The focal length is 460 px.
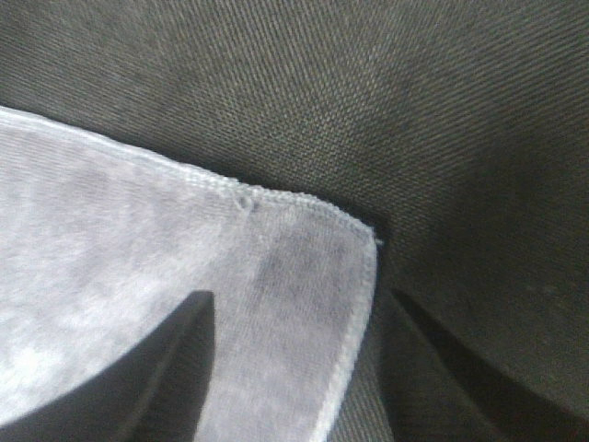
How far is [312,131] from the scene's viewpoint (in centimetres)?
16.4

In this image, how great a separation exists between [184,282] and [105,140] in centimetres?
6.0

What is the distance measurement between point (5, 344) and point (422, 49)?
19.0cm

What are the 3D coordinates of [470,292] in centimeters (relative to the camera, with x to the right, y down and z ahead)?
(6.1, 3.0, 16.0)

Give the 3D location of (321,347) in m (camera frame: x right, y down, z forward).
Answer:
(0.010, 0.051, 0.166)

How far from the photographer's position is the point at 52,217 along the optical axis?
0.17 m

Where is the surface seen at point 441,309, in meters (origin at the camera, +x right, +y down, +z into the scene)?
(0.051, 0.037, 0.162)

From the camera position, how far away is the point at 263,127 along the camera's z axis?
0.17 metres

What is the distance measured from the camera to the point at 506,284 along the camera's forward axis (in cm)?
15.9

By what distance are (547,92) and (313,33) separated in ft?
0.27

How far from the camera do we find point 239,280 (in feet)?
0.55

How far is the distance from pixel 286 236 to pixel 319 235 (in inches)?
0.47

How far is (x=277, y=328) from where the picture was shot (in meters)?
0.17

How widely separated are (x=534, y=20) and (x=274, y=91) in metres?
0.09

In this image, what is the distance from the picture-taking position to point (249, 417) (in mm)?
170

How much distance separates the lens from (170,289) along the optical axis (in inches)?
6.73

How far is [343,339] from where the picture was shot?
165mm

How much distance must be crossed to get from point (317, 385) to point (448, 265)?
0.208 feet
